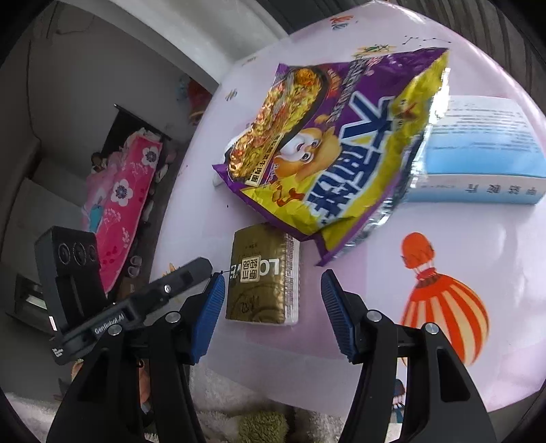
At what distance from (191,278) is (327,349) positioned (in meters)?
0.113

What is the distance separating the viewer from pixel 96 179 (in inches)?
86.81

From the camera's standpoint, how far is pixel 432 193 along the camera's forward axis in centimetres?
11.4

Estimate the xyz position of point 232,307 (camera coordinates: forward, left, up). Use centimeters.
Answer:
(15.5, 3.1, -6.7)

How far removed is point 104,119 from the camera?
1.825 meters

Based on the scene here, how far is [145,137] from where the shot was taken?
2.048 m

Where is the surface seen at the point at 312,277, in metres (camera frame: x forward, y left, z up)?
(0.151, -0.030, -0.041)

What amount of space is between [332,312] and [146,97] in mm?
2437

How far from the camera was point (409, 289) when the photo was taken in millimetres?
105

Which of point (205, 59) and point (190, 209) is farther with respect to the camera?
point (205, 59)

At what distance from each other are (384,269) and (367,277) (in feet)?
0.041

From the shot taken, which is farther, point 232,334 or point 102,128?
point 102,128

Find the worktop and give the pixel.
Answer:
(478, 239)

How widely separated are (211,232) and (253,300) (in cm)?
12.8

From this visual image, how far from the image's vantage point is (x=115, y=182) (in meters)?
1.848

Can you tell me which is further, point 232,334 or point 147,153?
point 147,153

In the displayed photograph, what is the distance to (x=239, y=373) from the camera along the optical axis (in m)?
0.152

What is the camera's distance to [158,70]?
131.2cm
